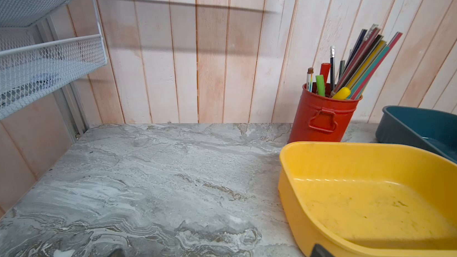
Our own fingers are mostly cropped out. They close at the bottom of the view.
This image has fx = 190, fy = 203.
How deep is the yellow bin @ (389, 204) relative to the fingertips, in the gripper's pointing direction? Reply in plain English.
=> I'd say 14.6 cm.
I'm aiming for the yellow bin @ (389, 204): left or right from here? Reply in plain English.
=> Confirmed: right.
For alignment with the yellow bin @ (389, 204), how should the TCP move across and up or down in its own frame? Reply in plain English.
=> The gripper should go 25.3 cm right and 10.5 cm down.
